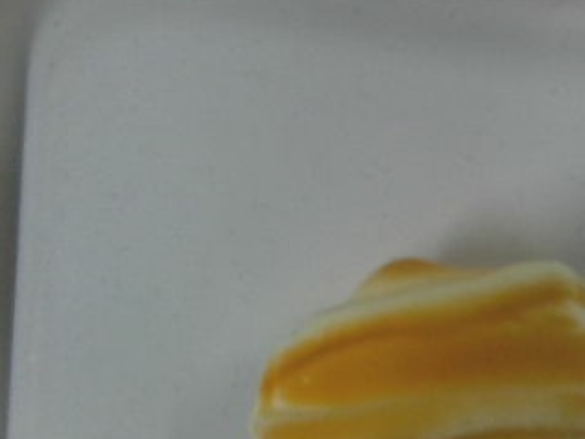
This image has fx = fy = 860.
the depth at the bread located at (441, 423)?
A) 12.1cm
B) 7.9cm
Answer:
A) 12.1cm
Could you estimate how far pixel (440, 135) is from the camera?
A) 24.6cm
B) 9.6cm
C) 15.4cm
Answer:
C) 15.4cm
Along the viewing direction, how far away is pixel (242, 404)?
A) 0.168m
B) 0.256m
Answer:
A) 0.168m
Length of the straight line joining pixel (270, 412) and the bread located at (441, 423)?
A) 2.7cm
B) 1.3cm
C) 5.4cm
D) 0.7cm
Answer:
A) 2.7cm
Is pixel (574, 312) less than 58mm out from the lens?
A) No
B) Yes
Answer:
A) No
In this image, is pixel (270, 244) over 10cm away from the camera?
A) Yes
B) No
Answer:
A) Yes
